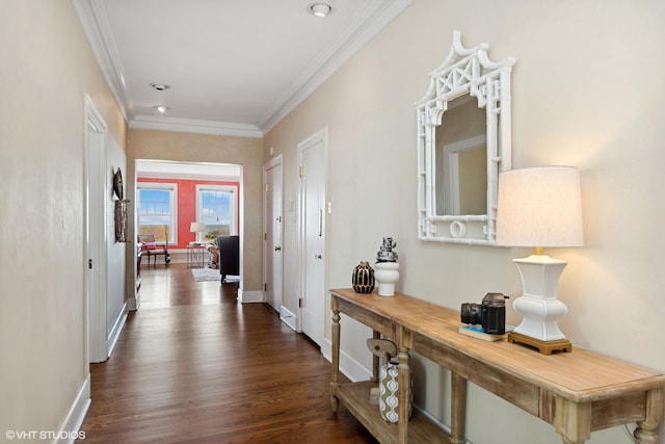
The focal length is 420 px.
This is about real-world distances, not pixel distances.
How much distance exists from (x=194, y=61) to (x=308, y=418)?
3093mm

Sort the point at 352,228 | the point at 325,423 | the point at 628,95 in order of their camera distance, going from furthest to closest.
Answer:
the point at 352,228
the point at 325,423
the point at 628,95

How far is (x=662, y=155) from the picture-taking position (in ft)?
4.11

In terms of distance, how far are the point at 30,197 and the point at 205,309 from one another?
4253 millimetres

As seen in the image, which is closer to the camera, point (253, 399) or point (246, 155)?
point (253, 399)

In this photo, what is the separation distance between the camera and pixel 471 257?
78.9 inches

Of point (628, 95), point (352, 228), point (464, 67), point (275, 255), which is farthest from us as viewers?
point (275, 255)

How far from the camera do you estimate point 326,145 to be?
377 centimetres

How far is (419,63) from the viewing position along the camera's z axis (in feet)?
7.89

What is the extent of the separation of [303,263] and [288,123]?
1.73 m

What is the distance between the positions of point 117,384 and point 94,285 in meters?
0.89

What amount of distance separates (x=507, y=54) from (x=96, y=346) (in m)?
3.74

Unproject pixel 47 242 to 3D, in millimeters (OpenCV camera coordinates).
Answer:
(-1341, 98, 1977)

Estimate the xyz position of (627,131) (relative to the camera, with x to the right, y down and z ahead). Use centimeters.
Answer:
(94, -29, 135)

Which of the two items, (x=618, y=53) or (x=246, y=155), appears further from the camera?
(x=246, y=155)

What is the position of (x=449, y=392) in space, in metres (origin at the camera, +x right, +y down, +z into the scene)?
(0.61, 0.88, 2.18)

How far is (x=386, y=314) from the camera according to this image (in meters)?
2.02

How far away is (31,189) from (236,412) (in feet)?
5.79

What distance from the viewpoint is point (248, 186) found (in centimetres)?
630

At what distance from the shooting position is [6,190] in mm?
1502

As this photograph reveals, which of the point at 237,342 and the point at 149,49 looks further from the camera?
the point at 237,342

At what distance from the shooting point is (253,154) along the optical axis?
6.34m

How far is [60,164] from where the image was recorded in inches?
87.0
